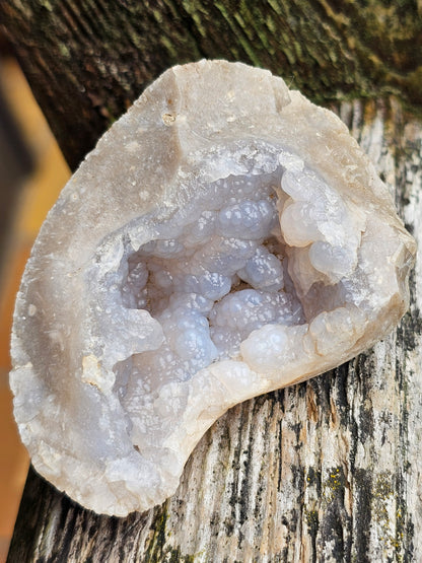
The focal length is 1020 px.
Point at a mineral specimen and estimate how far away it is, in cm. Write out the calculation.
Position in the image: (196, 277)
Endpoints: (38, 469), (330, 113)
Span in the image = sqrt((330 - 38)^2 + (469 - 113)^2) = 460 px
Actual span: about 7.8 cm
Distance from the camera = focal length * actual span / span in the image = 1020 * 7.8 / 460 = 17.3 cm
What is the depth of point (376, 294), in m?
0.17
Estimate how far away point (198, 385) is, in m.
0.17
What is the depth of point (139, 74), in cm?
21.6
